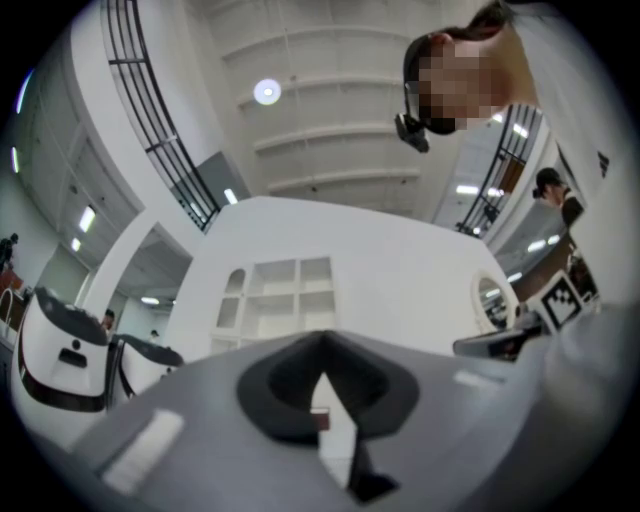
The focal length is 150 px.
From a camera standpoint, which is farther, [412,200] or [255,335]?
[412,200]

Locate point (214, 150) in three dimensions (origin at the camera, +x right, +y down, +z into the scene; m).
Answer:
(-2.397, -2.383, 2.529)

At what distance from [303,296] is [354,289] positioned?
45.8 centimetres

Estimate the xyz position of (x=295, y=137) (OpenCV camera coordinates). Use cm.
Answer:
(-80.1, -366.9, 388.0)

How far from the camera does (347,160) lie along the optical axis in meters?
4.621

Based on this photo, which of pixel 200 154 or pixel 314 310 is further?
pixel 200 154

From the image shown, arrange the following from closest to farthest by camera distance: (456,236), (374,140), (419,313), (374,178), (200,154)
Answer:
(419,313) < (456,236) < (200,154) < (374,140) < (374,178)

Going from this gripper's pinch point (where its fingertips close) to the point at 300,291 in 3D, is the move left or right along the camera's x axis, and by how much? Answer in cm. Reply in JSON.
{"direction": "left", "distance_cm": 16.0}

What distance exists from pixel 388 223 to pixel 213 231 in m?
2.612

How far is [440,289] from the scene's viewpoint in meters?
1.146

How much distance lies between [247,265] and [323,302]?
735 mm

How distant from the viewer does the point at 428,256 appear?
1.380 meters

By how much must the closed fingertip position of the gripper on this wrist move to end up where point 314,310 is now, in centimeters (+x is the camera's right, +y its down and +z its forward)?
(-6.6, 38.9, 108.0)

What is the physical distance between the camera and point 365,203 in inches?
225.95

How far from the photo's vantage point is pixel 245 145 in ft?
11.530

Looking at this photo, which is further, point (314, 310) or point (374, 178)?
point (374, 178)

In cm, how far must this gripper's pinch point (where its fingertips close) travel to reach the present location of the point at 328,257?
111.7

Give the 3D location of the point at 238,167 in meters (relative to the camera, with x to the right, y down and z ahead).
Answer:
(-2.115, -2.277, 3.221)

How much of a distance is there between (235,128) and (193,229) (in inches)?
126.75

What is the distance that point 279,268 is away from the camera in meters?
1.320

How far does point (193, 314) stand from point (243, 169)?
12.404 ft

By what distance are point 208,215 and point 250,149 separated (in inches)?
113.66

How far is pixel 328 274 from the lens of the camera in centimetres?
138.1

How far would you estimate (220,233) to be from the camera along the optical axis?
2050 mm

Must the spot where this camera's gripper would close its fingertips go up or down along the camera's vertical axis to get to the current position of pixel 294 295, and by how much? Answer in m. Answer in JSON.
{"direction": "down", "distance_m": 0.224}

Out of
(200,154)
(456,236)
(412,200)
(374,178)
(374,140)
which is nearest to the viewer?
(456,236)

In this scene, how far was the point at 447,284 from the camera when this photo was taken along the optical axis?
3.807 feet
